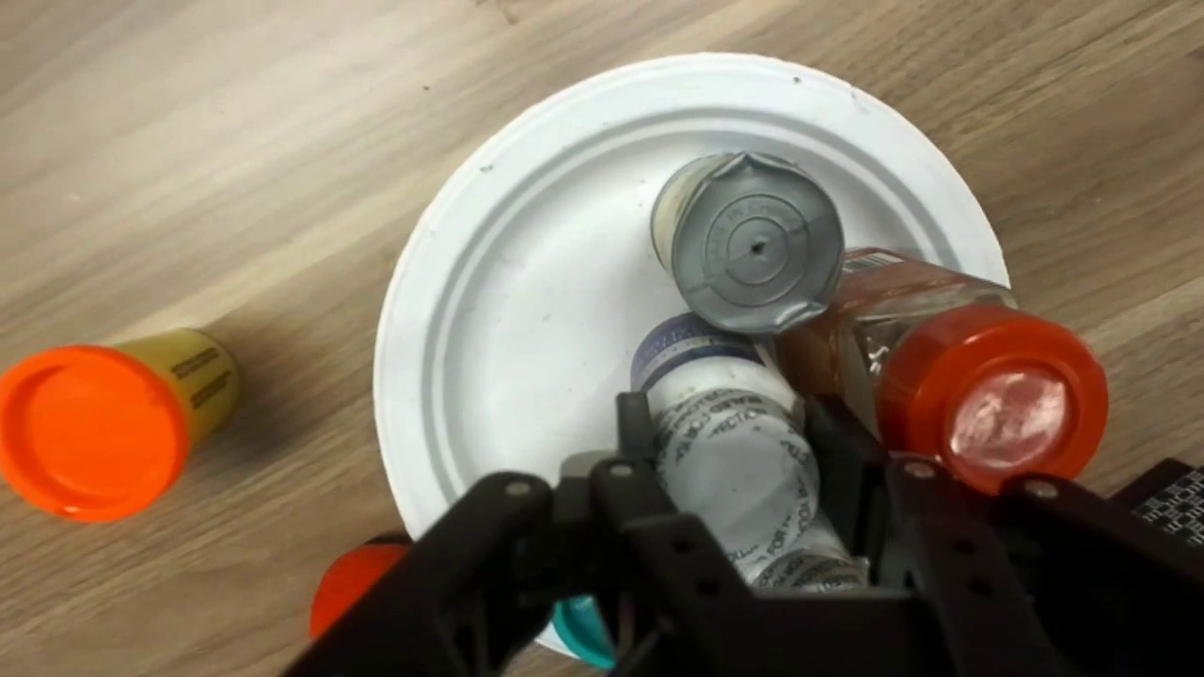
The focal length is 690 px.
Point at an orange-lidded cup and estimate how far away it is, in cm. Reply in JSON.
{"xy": [110, 407], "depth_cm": 19.2}
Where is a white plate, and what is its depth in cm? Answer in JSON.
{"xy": [532, 290], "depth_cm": 23.7}
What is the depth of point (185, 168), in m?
0.226
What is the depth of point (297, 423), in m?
0.250
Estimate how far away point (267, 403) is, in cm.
24.8
